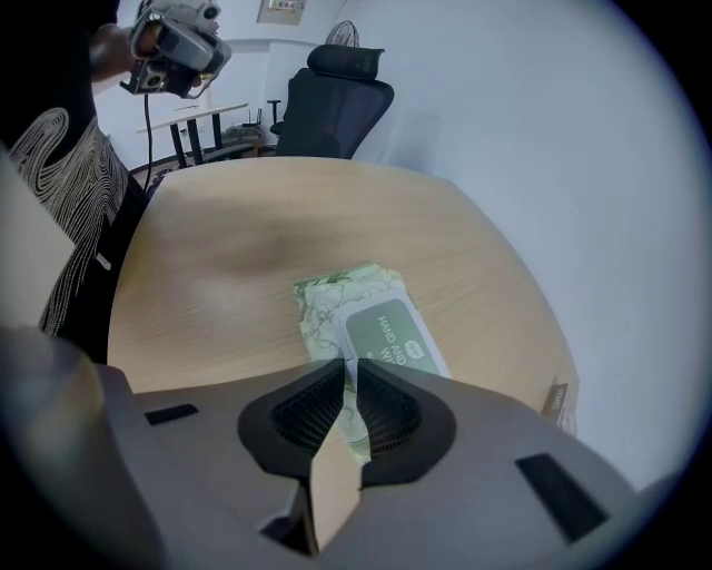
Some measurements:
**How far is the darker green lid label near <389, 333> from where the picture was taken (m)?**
Approximately 0.117 m.

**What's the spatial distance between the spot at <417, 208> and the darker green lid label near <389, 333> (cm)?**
Approximately 36.1 cm.

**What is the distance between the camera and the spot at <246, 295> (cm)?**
Approximately 16.8 cm.

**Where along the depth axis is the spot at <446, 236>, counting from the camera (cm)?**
Approximately 34.8 cm.

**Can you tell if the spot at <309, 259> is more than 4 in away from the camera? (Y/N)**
Y.

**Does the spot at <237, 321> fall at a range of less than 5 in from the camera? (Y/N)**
N.

